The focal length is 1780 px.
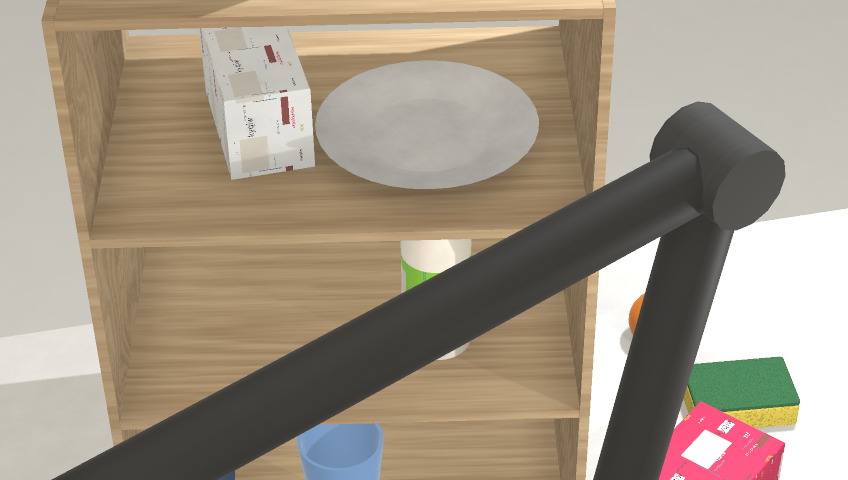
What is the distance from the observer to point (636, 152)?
340.1 centimetres

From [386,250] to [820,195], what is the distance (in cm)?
182.7

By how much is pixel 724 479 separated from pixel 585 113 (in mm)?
411

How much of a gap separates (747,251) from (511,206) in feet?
2.11

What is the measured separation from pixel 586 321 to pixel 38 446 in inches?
23.98

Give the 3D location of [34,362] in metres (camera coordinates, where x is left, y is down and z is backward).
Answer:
(0.397, 0.125, -1.819)

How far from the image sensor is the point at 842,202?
10.737 feet

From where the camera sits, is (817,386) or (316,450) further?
(817,386)

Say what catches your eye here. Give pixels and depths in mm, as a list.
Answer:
- sponge (746, 390): 1728 mm
- box (258, 99): 1359 mm

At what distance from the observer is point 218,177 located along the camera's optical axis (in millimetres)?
1402

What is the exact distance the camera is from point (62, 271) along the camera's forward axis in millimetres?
3143

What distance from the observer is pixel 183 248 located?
1640 mm

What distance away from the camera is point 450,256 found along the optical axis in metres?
1.45

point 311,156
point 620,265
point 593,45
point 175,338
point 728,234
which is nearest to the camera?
point 728,234

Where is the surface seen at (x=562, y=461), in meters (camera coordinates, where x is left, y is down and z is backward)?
(-0.128, 0.204, -1.644)

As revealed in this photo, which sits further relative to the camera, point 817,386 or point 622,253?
point 817,386

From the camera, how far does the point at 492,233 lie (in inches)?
53.11

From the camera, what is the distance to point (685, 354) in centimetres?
115.0
